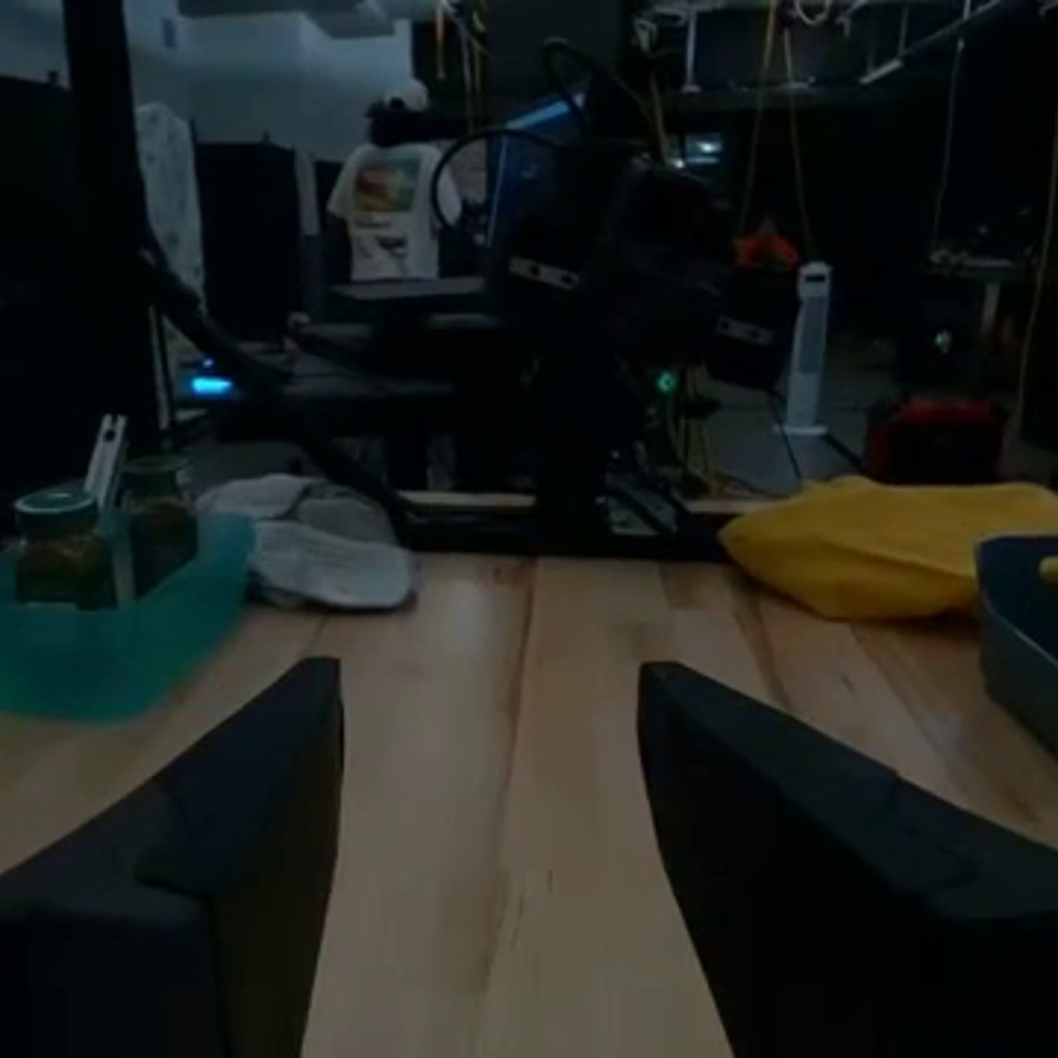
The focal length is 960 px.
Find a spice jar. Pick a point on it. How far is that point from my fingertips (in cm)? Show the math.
Where the fingertips would meet: pixel (504, 701), depth ~ 10.9 cm
Spice jar: pixel (66, 556), depth ~ 52.2 cm
Ahead = object depth - fingertip depth = 52.2 - 10.9 = 41.3 cm
Right of the fingertips ~ -19.9 cm
Down from the fingertips ~ -0.8 cm
Distance = sqrt(ahead**2 + right**2 + down**2) = sqrt(41.3**2 + (-19.9)**2 + (-0.8)**2) = 45.9 cm
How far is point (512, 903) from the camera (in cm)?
37.1
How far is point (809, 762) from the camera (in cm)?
7.8
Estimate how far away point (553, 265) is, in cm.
55.5
